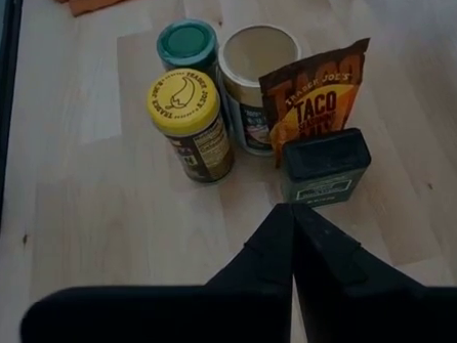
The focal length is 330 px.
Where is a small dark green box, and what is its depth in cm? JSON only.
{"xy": [326, 160], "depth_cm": 23.0}
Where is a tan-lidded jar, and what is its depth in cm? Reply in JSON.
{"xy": [260, 47], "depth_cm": 23.8}
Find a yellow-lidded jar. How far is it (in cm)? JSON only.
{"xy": [182, 95], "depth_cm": 22.3}
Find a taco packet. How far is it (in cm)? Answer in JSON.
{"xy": [310, 88], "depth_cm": 23.6}
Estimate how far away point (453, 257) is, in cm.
27.7
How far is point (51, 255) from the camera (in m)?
0.294
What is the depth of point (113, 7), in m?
0.419
